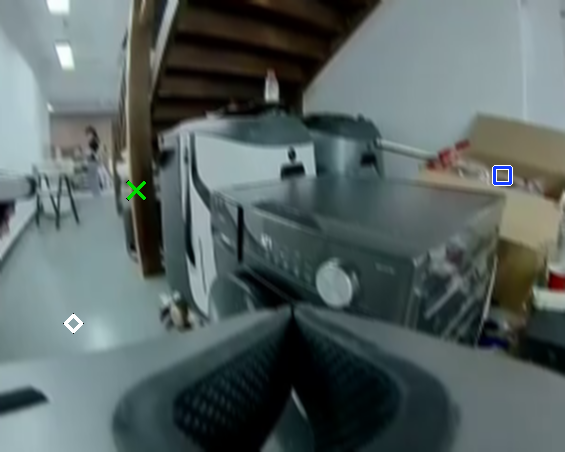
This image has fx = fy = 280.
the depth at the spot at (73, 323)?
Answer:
1.44 meters
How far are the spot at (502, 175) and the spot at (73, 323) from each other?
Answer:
2.35 meters
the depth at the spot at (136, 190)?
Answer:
1.78 meters
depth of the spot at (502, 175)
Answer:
1.04 meters
